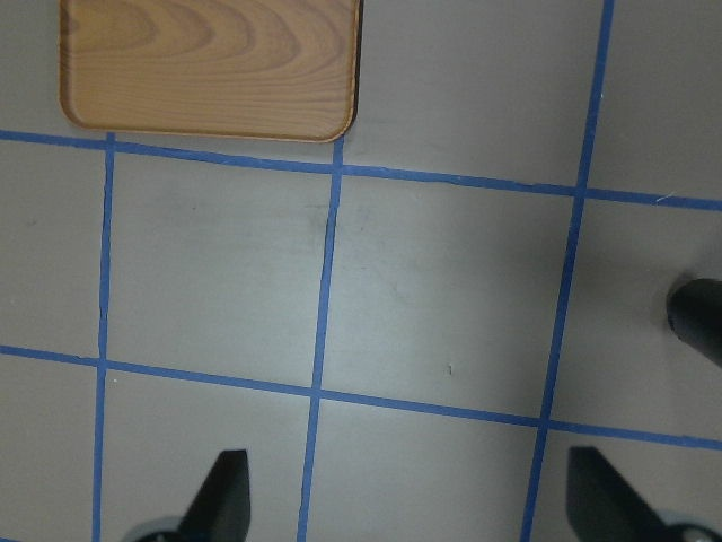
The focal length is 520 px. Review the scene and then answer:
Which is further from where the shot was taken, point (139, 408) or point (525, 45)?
point (139, 408)

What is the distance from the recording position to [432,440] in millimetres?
555

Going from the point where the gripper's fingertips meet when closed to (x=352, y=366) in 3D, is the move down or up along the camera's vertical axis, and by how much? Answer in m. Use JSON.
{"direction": "down", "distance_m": 0.044}

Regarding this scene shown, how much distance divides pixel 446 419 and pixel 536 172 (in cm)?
26.9

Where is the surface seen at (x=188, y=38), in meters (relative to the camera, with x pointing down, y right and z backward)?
(-0.233, -0.178, -0.525)

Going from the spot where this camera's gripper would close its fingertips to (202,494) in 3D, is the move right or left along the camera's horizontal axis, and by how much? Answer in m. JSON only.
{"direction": "left", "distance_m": 0.050}

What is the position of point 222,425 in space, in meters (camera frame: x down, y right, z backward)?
(0.171, -0.158, -0.576)

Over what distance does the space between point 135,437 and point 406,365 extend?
31.7 cm

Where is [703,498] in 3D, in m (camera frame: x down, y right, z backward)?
(0.236, 0.348, -0.535)

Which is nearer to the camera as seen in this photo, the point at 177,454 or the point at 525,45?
the point at 525,45

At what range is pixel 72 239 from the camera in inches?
22.29

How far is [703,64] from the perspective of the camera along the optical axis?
0.48 meters

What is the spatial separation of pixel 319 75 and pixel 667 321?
1.382ft

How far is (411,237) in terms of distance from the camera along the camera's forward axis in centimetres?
53.0

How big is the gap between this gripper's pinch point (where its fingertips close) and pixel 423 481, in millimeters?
438

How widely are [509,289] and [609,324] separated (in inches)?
4.14

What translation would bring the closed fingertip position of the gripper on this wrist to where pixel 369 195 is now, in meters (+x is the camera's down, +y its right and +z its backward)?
(-0.134, -0.008, -0.368)

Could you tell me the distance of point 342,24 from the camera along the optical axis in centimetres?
50.8

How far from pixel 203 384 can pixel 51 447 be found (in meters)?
0.20

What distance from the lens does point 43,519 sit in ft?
2.01

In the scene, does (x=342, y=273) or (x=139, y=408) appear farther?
(x=139, y=408)

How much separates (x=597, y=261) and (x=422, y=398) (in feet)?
0.74

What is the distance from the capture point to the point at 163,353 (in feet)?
1.88

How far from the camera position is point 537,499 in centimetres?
55.2

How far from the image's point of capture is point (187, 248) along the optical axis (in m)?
0.55
